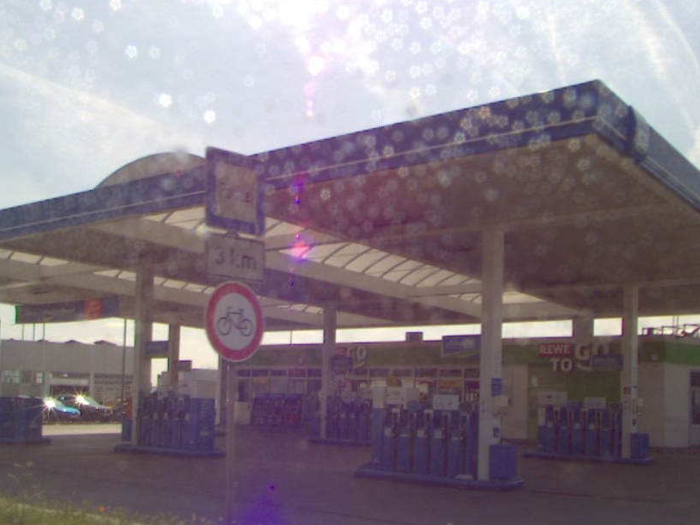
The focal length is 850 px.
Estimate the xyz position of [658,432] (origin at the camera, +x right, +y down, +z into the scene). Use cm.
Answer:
(1069, 572, 3005)

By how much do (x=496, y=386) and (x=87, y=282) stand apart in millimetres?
15847

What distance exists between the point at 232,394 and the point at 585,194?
29.4 m

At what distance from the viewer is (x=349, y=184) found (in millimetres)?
14525

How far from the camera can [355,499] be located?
1393 cm

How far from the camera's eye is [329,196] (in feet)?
50.5

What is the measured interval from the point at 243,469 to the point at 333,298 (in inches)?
434

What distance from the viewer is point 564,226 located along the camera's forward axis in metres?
17.2

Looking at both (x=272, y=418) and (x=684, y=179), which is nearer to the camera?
(x=684, y=179)

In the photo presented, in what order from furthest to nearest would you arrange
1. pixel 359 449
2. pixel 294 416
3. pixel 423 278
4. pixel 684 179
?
1. pixel 294 416
2. pixel 423 278
3. pixel 359 449
4. pixel 684 179

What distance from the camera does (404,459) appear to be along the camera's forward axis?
17.6 metres

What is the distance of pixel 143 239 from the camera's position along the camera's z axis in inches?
758

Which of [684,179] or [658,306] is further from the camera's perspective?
[658,306]

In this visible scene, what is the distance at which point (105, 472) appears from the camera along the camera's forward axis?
16175 millimetres

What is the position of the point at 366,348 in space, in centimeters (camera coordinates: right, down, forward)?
(67, 365, 3731)

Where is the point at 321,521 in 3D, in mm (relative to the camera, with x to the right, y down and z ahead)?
(-381, 3382, 11199)

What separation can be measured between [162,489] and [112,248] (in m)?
8.31

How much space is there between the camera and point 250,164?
6834mm

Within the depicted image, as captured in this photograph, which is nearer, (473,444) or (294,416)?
(473,444)

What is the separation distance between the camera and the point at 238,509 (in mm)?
11977

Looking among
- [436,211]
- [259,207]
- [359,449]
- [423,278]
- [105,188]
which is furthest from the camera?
[423,278]

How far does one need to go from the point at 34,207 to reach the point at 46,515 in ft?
42.0

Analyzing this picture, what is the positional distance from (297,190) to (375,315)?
1972 cm
